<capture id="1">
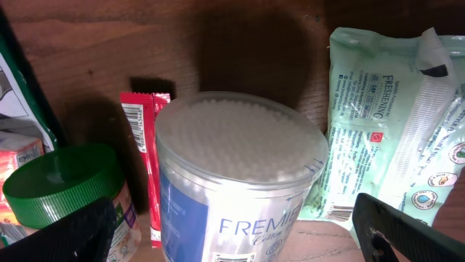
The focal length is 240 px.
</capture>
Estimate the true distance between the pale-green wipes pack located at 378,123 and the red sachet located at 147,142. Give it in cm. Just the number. 13
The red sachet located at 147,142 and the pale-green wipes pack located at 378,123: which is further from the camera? red sachet
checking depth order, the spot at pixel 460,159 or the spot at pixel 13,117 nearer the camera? spot at pixel 460,159
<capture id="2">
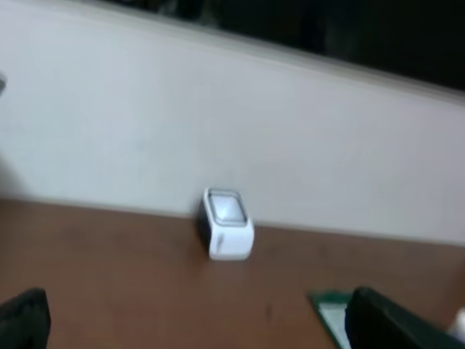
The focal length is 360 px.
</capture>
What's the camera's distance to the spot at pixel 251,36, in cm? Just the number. 70
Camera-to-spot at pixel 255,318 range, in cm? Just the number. 55
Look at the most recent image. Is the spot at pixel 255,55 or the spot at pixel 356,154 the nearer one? spot at pixel 255,55
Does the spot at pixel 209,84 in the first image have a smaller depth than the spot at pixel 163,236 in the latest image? yes
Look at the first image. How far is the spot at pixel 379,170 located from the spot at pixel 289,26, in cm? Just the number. 9
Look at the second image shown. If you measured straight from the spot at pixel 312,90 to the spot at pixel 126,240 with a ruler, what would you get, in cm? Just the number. 47
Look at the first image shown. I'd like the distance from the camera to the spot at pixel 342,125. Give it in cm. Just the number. 12
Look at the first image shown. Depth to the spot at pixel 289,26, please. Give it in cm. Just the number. 13
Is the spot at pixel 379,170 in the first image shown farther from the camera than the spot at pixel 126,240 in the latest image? no
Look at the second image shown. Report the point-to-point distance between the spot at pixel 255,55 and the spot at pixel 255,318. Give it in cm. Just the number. 46
